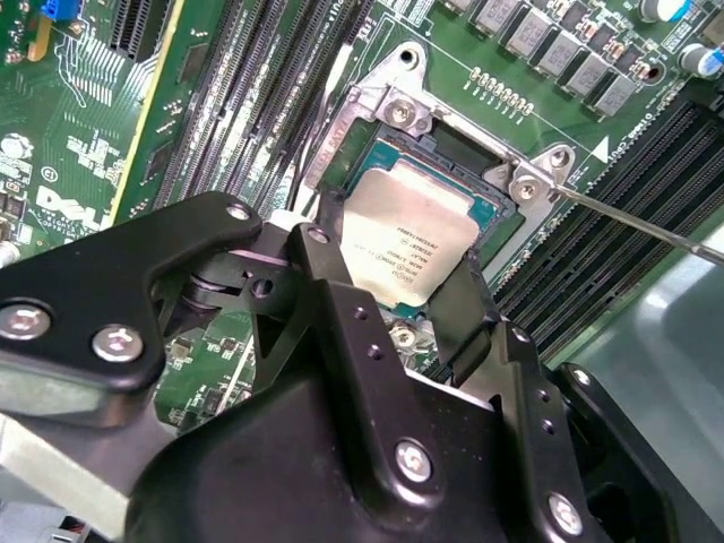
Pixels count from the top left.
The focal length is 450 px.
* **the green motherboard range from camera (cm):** 13
